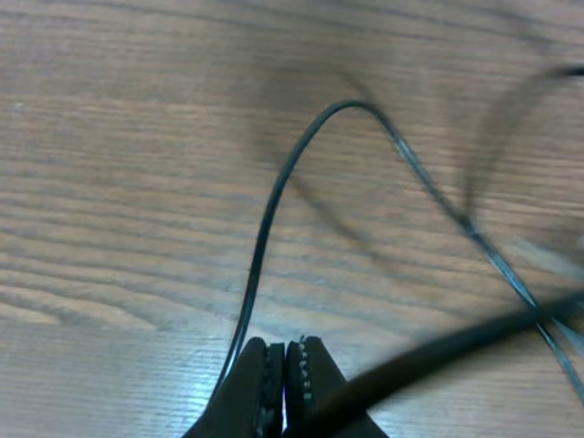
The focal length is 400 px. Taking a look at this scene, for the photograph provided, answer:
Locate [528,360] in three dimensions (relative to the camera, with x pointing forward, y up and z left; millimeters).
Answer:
(243, -87, -145)

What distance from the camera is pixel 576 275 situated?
0.803 feet

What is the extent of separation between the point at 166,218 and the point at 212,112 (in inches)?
2.84

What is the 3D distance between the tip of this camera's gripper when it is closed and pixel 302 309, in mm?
150

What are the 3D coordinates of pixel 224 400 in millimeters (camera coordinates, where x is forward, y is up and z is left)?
(63, -29, 11)

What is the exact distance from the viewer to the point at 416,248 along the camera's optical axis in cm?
24.5

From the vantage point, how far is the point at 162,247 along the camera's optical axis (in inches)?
9.62

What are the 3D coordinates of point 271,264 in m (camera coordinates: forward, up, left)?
(0.244, -0.028, 0.012)

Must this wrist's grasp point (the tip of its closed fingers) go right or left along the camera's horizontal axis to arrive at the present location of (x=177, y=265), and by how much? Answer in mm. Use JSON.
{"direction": "left", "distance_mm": 69}

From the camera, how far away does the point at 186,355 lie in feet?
0.796

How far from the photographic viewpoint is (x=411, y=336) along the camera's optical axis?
0.243m

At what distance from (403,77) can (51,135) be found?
224mm

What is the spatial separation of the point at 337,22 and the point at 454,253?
0.162 metres

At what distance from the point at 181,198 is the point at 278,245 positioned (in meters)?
0.066

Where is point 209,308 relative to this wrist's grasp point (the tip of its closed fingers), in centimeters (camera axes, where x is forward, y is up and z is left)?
(14.8, -2.1, 4.8)

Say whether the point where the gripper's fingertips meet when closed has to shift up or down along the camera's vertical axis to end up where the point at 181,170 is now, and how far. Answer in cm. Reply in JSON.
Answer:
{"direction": "up", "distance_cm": 6.4}

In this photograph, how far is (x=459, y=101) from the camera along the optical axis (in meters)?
0.247

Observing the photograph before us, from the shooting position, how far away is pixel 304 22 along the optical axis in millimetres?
248

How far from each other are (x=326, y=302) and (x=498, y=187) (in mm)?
128

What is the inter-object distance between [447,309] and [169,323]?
0.562 feet

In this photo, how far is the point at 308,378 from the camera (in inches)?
2.86

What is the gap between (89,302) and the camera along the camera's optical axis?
243 millimetres
